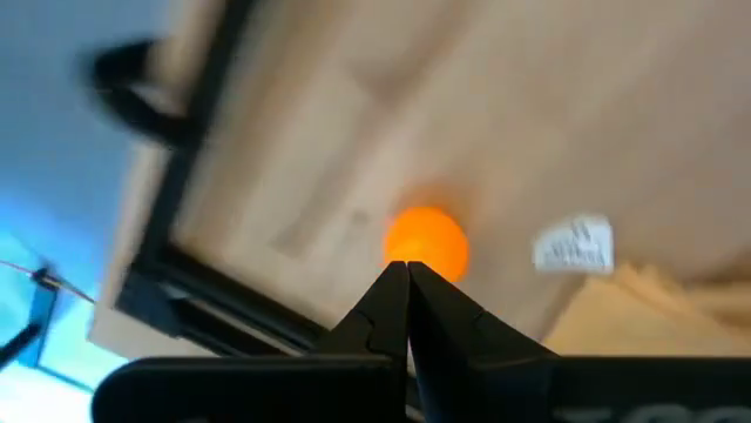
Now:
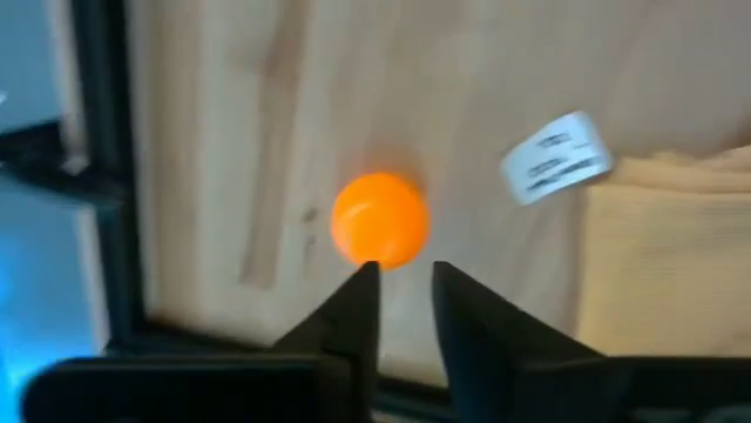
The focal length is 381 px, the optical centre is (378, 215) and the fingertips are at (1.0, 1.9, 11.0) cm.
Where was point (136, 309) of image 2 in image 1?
[166, 239]
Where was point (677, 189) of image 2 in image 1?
[649, 303]
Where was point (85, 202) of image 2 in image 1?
[154, 142]
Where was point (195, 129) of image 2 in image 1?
[289, 114]
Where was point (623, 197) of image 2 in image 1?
[609, 292]
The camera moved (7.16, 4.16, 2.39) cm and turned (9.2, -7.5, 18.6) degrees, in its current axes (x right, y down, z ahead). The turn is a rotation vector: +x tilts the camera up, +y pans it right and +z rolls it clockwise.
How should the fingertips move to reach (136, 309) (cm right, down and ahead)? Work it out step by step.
Match in image 1: (166, 239)
Lens distortion: small
With the camera's turn undone = (166, 239) rotated by (-9.2, 7.5, -18.6) degrees = (248, 355)
Disparity in x = 248 − 136 = 112 px
Pixels from centre = 248 − 378 = -130 px
Depth = (focal length × move right − pixels from centre × move ahead) ÷ disparity = (381 × 7.16 − (-130) × 2.39) ÷ 112 = (2727.96 − (-310.7)) ÷ 112 = 3038.66 ÷ 112 = 27.1 cm
Right of the camera ≈ -17.4 cm
Down from the camera ≈ 6.8 cm
From the fingertips = (right, down, depth) − fingertips = (-17.4, 6.8, 27.1) − (1.0, 1.9, 11.0) = (-18.4, 4.9, 16.1) cm
Between the fingers? no
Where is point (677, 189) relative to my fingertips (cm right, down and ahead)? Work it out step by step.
Match in image 1: (649, 303)
Lens distortion: small
With the camera's turn undone = (649, 303) rotated by (-9.2, 7.5, -18.6) degrees = (771, 267)
Disparity in x = 771 − 677 = 94 px
Pixels from centre = 771 − 378 = 393 px
Depth = (focal length × move right − pixels from centre × move ahead) ÷ disparity = (381 × 7.16 − 393 × 2.39) ÷ 94 = (2727.96 − 939.27) ÷ 94 = 1788.69 ÷ 94 = 19.0 cm
Right of the camera ≈ 15.1 cm
Down from the camera ≈ -1.3 cm
From the fingertips = (right, down, depth) − fingertips = (15.1, -1.3, 19.0) − (1.0, 1.9, 11.0) = (14.1, -3.2, 8.0) cm
Between the fingers? no
